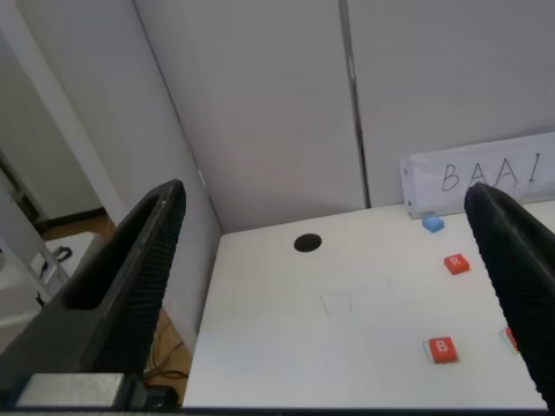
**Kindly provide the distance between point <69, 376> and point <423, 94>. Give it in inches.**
Estimated: 29.0 inches.

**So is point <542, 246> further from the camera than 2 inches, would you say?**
Yes

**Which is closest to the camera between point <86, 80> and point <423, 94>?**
Point <86, 80> is closer to the camera.

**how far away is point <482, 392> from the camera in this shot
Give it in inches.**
18.1 inches from the camera.

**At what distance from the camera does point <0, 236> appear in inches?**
I'd estimate 43.0 inches.

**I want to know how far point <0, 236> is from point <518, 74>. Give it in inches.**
Around 52.9 inches.

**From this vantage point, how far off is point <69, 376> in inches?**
It's 2.5 inches away.

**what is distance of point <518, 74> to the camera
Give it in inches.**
The camera is 25.9 inches from point <518, 74>.

